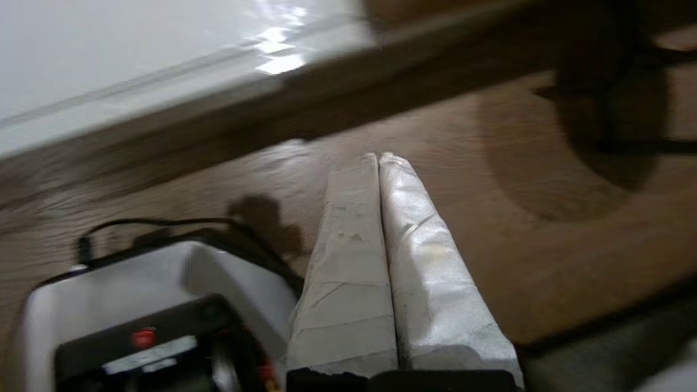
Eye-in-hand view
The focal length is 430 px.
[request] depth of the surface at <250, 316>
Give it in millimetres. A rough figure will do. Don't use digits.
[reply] six hundred thirty-nine millimetres
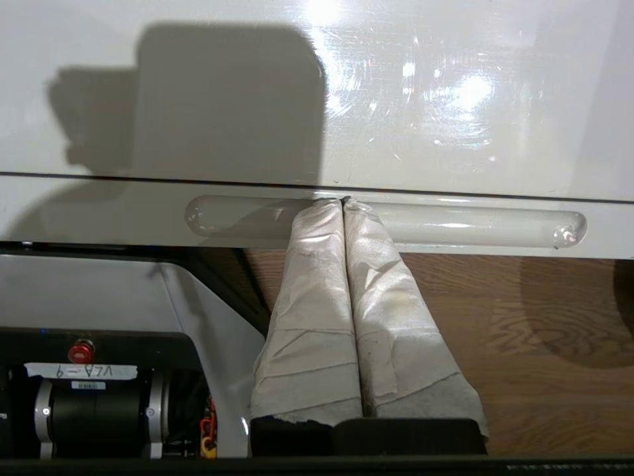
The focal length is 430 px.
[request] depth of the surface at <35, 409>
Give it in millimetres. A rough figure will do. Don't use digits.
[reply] five hundred forty-eight millimetres
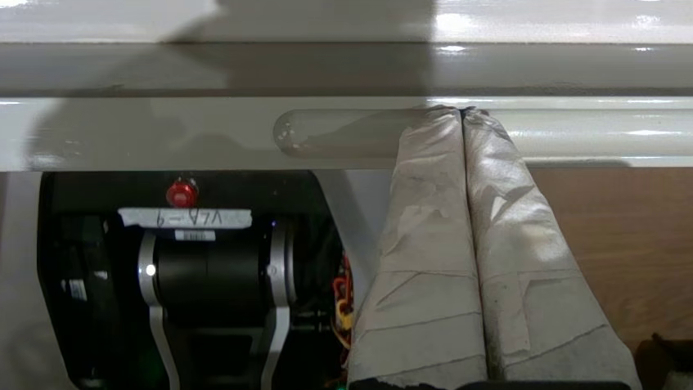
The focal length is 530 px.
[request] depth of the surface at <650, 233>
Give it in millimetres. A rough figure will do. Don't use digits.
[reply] seven hundred sixty-seven millimetres
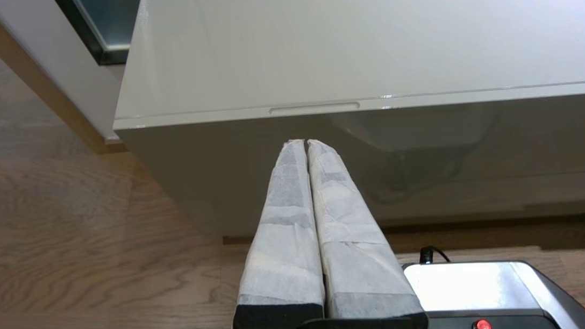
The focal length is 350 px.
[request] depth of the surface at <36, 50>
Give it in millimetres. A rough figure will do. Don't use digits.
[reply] eight hundred two millimetres
